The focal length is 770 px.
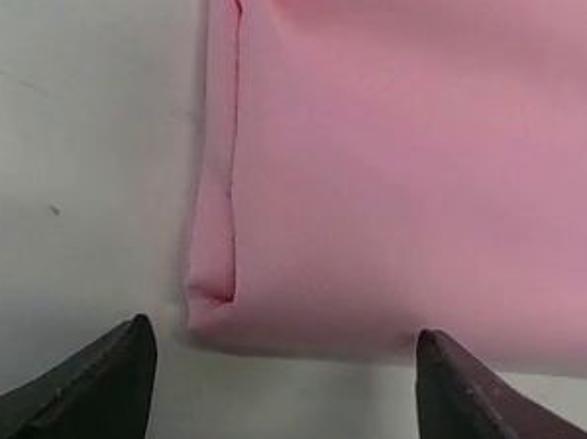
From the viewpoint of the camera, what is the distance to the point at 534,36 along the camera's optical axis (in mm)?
173

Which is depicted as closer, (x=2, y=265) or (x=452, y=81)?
(x=2, y=265)

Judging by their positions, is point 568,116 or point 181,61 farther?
point 568,116

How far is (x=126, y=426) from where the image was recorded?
13.0 centimetres

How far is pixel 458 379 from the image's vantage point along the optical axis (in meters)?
0.11

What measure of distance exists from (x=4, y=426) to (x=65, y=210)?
0.207ft

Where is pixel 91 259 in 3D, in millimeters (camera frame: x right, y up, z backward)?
(-39, -8, -151)

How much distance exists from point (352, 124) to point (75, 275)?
0.207 ft

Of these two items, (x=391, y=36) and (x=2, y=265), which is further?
(x=391, y=36)

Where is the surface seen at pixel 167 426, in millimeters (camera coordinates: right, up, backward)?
(-26, -42, -156)

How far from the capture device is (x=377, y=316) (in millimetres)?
158

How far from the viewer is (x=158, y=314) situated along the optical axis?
15.6cm

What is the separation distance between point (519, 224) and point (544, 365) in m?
0.04

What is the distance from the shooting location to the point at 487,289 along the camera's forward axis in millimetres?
168

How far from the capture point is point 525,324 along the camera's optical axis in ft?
0.57

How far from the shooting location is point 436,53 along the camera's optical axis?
0.551 ft

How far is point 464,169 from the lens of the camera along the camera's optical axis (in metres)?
0.17

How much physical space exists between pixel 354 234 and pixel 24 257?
0.06m

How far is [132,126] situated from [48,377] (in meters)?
0.06

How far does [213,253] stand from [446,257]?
50 millimetres

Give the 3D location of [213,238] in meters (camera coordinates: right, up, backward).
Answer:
(-0.016, -0.004, -0.153)
